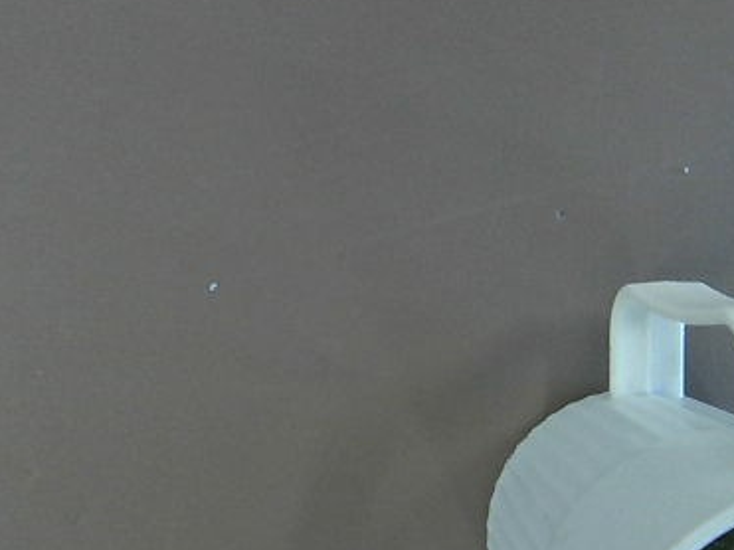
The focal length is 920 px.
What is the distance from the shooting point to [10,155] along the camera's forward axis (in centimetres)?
23.1

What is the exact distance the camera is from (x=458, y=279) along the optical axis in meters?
0.242

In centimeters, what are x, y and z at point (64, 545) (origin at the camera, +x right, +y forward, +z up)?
(-8.0, 23.7, -7.2)

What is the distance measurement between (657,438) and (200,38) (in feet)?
0.474

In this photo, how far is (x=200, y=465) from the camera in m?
0.239

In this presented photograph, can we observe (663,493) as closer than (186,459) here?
Yes

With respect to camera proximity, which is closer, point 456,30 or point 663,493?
point 663,493

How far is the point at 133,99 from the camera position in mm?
233

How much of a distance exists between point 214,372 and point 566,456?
0.298 feet

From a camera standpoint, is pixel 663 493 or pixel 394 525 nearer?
pixel 663 493

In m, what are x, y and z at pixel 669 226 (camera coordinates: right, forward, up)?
(0.078, 0.245, 0.012)

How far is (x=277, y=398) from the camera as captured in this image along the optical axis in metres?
0.240

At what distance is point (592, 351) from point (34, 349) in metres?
0.146

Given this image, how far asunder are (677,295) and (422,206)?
6.6cm

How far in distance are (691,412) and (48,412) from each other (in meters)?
0.158

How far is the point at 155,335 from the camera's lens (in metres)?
0.236

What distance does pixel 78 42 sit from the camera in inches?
9.08

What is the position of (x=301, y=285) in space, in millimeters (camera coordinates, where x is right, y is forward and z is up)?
(-17, 238, -3)

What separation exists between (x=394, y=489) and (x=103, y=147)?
11.7 centimetres

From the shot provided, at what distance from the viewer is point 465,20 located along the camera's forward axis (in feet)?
0.781

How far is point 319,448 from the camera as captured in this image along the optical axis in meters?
0.241
